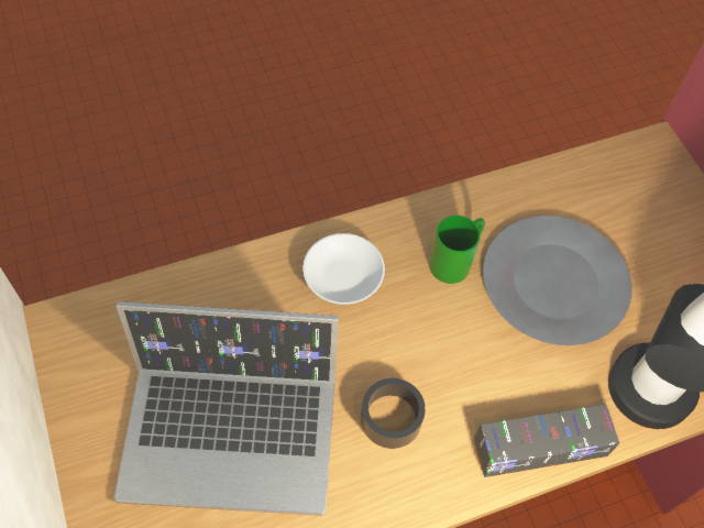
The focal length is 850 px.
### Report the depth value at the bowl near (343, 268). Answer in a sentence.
The camera is separated from the bowl near (343, 268) by 4.7 ft.

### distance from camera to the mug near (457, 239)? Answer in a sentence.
Along the camera's viewing axis, the mug near (457, 239) is 4.7 ft out.

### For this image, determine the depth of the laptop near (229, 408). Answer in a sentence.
The laptop near (229, 408) sits 4.3 ft from the camera.

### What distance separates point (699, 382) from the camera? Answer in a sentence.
Point (699, 382) lies at roughly 3.8 ft from the camera.

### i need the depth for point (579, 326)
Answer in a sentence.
From the lens, point (579, 326) is about 4.6 ft away.

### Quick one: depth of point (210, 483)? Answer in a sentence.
The image puts point (210, 483) at a depth of 4.1 ft.

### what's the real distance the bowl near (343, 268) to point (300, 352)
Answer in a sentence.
The vector from the bowl near (343, 268) to point (300, 352) has a length of 0.8 ft.

